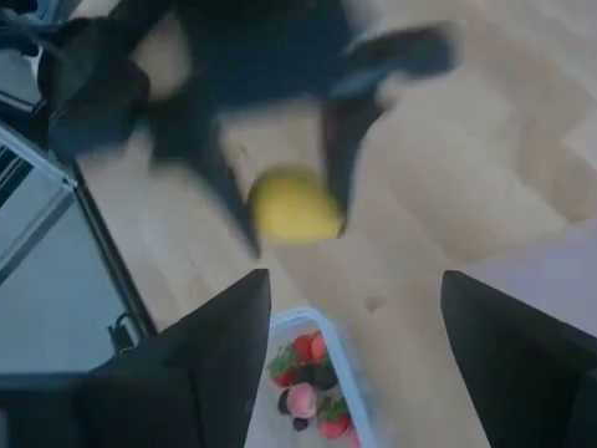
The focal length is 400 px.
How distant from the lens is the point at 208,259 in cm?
49.8

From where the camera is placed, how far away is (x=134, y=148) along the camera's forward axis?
600mm

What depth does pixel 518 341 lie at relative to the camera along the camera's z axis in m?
0.07

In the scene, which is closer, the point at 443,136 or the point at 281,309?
the point at 443,136

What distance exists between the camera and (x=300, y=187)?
21.6 cm

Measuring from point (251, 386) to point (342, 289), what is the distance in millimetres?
331

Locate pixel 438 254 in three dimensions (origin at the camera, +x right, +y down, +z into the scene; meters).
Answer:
(0.132, 0.029, 0.370)

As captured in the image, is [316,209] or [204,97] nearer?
[204,97]

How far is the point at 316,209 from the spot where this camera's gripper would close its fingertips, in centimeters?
11.2

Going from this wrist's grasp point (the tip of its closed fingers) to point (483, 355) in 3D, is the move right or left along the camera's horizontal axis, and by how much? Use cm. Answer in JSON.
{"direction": "right", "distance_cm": 2.1}

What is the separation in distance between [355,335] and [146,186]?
36.1 centimetres

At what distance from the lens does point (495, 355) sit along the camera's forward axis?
0.08 metres

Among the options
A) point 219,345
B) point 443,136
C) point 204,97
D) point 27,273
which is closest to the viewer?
point 219,345

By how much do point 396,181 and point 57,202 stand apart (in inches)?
21.00

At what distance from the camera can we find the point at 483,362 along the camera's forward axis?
0.08 m

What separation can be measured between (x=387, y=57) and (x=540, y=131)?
0.24m

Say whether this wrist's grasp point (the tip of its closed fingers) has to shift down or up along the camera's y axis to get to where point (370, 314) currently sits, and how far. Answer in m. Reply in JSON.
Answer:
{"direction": "down", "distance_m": 0.070}

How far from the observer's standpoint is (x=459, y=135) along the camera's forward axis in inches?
15.02

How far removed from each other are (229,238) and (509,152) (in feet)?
1.04

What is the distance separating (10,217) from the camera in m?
0.70

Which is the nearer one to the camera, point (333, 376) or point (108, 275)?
point (333, 376)

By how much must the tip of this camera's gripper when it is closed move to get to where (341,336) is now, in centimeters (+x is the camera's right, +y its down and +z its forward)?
(2.5, 9.4, 29.0)

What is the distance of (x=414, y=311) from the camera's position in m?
0.37

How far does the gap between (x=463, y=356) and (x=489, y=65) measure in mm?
375

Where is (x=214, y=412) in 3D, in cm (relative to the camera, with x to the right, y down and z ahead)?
(-1.3, 3.1, 6.6)

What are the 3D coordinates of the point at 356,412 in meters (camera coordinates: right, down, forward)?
(0.045, 0.144, 0.304)

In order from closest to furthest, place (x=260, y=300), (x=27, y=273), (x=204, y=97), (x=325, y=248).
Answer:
(x=260, y=300) → (x=204, y=97) → (x=325, y=248) → (x=27, y=273)
